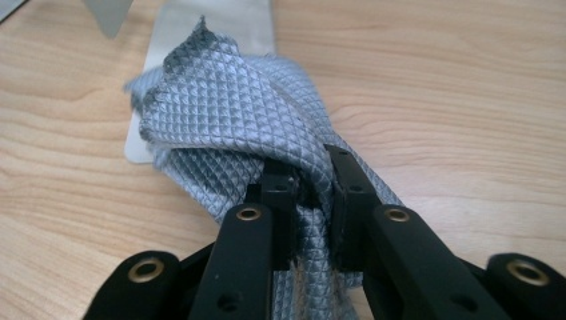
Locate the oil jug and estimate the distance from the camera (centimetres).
I can't see the oil jug here.
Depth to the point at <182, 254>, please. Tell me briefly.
Roughly 13.1 cm from the viewpoint.
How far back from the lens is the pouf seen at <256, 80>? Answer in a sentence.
The camera can't see the pouf from here.
